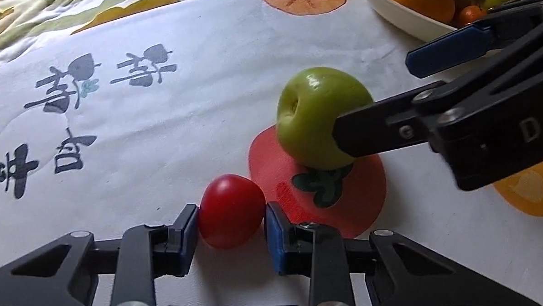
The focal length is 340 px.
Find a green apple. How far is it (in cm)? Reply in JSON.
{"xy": [318, 95], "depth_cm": 15.8}
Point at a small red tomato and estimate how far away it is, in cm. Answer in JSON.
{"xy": [232, 204], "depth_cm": 13.9}
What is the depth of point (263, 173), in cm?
18.7
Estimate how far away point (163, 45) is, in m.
0.275
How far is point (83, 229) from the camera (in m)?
0.172
